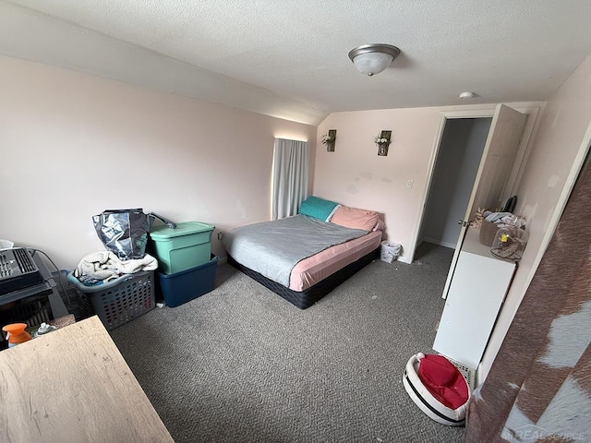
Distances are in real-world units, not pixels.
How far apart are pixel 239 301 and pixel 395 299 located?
1.60m

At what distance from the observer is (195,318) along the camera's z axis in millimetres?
2018

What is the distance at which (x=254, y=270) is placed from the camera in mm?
2549

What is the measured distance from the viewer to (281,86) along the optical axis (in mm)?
2359

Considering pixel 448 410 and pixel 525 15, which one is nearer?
pixel 525 15

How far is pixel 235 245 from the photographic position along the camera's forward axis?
270 centimetres

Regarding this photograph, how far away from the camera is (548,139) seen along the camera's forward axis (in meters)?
1.79

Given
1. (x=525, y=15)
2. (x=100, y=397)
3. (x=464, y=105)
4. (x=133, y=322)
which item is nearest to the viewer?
(x=100, y=397)

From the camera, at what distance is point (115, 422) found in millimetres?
582

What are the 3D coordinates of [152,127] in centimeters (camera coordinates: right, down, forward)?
(-131, -86, 215)

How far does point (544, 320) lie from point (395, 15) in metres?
1.39

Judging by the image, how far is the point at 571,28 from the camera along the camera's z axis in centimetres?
107

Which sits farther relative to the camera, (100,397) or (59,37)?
(59,37)

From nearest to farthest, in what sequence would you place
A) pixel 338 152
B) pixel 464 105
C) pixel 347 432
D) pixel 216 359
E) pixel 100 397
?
pixel 100 397 < pixel 347 432 < pixel 216 359 < pixel 464 105 < pixel 338 152

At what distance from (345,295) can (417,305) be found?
28.1 inches

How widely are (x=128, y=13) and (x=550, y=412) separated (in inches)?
92.2

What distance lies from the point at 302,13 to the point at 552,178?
1.66 metres

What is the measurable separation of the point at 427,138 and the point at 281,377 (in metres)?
3.03

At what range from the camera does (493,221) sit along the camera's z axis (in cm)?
187

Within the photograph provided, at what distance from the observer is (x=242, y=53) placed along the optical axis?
162cm

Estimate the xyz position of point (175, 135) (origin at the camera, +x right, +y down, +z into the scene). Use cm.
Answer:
(-118, -85, 230)

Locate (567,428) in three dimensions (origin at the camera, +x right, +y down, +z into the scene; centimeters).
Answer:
(70, 53, 60)
